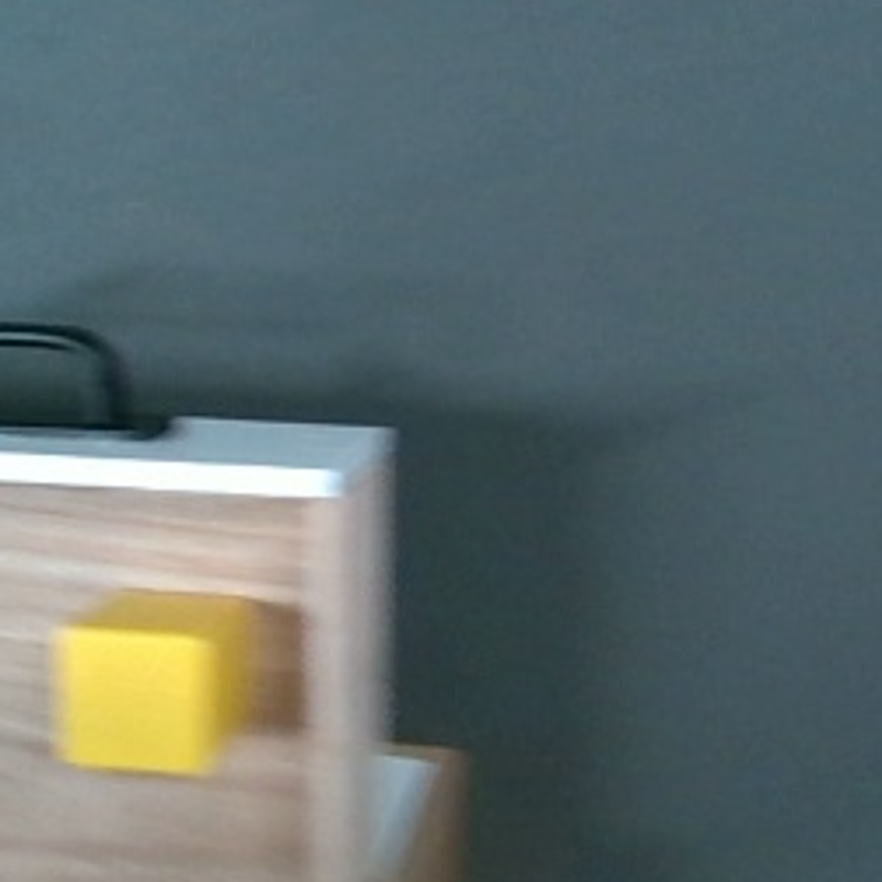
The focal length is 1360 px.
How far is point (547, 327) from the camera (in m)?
0.570
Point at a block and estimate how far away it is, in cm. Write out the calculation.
Pixel: (155, 670)
Endpoints: (57, 684), (250, 684)
Span in pixels = 250 - 57 = 193 px
True span ≈ 6.5 cm
Distance from the camera = focal length × true span / span in pixels = 1360 × 6.5 / 193 = 45.8 cm
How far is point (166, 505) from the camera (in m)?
0.481
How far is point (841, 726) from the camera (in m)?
0.622
